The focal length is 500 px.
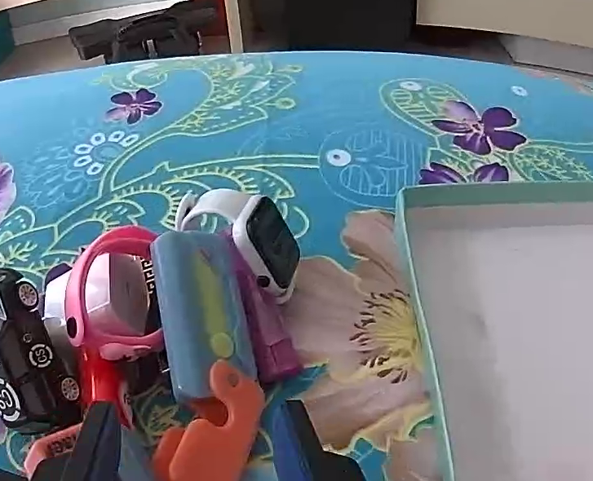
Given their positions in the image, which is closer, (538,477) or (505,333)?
(538,477)

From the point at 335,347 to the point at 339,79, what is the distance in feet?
0.74

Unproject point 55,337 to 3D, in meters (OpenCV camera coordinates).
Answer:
(-0.100, 0.040, 0.189)

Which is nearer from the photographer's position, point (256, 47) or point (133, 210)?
point (133, 210)

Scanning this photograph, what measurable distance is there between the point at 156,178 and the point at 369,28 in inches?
42.85

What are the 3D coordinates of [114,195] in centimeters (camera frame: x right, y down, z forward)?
(-11.0, -2.9, 29.0)

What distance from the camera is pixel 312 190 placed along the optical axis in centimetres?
29.0

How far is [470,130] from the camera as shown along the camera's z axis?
0.33 m

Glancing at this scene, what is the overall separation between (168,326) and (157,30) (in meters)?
0.98

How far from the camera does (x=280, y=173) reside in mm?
299

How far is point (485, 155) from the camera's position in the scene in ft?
1.02

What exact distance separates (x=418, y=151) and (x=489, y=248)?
0.278 feet

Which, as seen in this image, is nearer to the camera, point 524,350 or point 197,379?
point 197,379

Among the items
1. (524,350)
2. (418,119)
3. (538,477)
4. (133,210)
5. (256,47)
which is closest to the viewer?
(538,477)

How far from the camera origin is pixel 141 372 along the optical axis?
20.4cm

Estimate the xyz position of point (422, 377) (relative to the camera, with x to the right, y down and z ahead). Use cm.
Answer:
(5.7, 5.8, 21.1)

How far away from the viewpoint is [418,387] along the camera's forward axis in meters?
0.21

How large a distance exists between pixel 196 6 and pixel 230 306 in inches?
49.20

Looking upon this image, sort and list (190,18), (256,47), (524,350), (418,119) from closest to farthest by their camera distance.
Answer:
(524,350) → (418,119) → (190,18) → (256,47)

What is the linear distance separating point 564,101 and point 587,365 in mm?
238

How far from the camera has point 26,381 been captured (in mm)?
168

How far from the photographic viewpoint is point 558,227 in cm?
26.8

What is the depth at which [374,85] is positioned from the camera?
360mm
